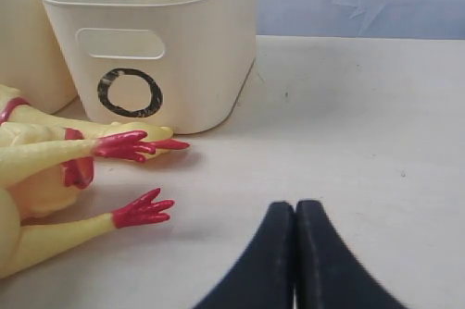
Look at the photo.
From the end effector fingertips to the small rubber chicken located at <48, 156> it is 26.4 centimetres.
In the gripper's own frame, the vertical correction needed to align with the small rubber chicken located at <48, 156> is 7.0 centimetres down.
